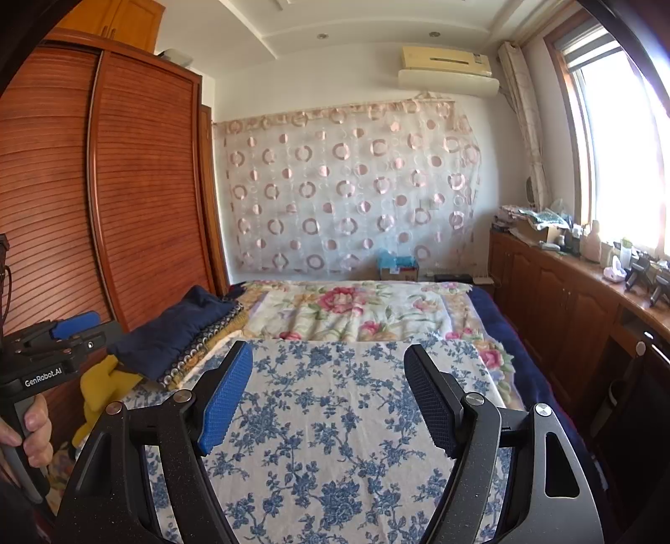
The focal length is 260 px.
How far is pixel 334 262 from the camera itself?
2.24m

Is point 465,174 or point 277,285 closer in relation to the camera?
point 277,285

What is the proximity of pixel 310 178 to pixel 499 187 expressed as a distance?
5.350 ft

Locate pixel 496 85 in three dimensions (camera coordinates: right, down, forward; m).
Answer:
(1.348, -1.529, 1.286)

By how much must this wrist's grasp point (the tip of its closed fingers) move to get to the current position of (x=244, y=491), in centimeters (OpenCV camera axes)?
(-9.9, 21.6, 8.6)

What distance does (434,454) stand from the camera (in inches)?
9.70

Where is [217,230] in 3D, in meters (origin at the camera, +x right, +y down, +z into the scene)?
(-1.019, -0.440, 2.225)

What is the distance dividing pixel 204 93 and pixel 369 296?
2355 millimetres

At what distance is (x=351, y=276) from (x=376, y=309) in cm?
105.1

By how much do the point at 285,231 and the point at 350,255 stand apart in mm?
605

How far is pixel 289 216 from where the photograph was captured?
216.8 centimetres

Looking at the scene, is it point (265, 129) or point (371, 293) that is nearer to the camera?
point (371, 293)

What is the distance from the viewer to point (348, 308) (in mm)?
1247

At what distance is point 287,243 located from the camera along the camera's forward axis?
2.25 metres

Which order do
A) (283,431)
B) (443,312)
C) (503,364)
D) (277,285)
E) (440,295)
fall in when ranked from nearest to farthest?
1. (283,431)
2. (503,364)
3. (443,312)
4. (440,295)
5. (277,285)

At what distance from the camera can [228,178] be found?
2.13 meters

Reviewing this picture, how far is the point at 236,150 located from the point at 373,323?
193.2 cm

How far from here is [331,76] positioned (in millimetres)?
1717

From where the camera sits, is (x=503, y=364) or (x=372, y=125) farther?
(x=372, y=125)

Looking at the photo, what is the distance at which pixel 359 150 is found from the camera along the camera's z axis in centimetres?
189.6

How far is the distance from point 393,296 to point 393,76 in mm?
1815

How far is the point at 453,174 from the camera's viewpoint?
178.9 cm

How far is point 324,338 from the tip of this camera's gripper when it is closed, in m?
0.90

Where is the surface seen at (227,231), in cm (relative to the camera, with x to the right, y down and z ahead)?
(-95.1, -43.8, 230.3)

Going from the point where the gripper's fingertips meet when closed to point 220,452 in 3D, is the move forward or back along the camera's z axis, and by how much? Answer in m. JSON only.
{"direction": "forward", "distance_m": 0.139}

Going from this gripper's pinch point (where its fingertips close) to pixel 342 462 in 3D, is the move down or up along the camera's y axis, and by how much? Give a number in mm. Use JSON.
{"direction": "down", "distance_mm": 191}

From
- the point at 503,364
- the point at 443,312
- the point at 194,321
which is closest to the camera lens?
the point at 194,321
